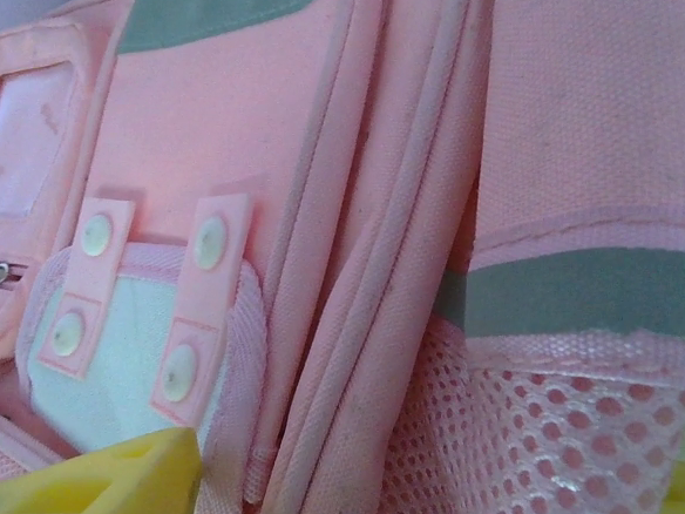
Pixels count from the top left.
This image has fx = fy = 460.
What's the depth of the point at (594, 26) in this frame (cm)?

Close to 6.9cm.

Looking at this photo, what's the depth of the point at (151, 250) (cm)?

14.1cm, roughly.

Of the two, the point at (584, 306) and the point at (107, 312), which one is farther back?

I'd go with the point at (107, 312).

